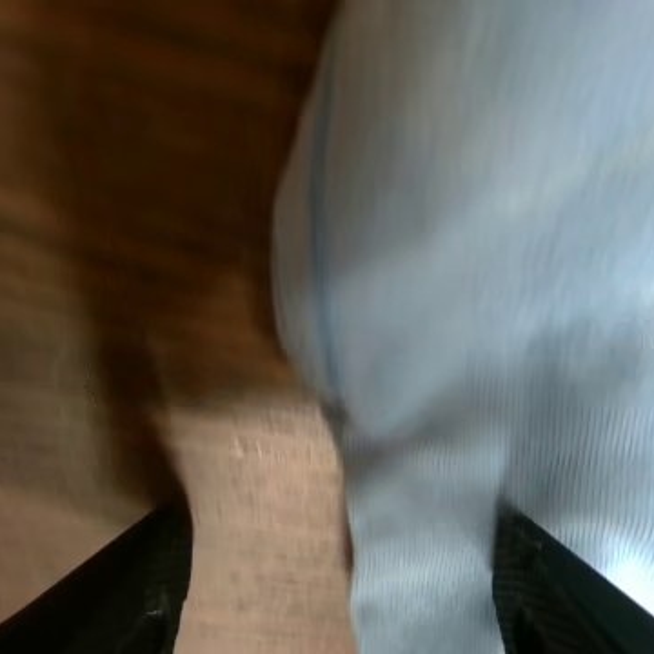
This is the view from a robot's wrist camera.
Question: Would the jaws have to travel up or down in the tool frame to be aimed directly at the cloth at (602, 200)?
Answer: Up.

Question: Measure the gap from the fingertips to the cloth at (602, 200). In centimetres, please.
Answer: 6.4 cm.

